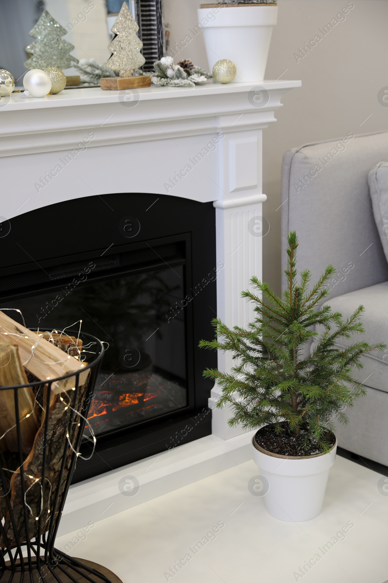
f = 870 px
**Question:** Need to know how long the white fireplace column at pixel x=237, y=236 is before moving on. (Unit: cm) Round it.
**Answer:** I'd say 86 cm.

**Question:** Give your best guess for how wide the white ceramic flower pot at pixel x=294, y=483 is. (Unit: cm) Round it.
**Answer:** I'd estimate 20 cm.

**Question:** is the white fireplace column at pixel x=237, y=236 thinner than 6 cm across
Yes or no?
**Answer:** No

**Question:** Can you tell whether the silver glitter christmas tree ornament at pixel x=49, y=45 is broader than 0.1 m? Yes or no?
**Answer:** Yes

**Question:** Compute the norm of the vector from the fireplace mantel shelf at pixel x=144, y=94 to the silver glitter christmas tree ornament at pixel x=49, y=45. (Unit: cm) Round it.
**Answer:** Best guess: 30 cm.

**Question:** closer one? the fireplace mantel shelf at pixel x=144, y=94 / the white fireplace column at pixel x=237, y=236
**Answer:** The fireplace mantel shelf, by the look of it.

